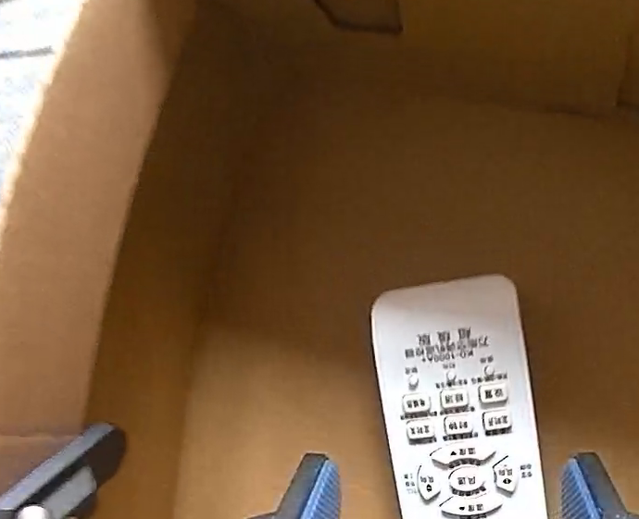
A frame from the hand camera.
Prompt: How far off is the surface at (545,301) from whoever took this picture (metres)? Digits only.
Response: 0.181

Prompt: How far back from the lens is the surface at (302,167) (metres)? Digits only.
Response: 0.224

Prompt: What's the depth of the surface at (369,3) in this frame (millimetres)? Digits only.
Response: 166

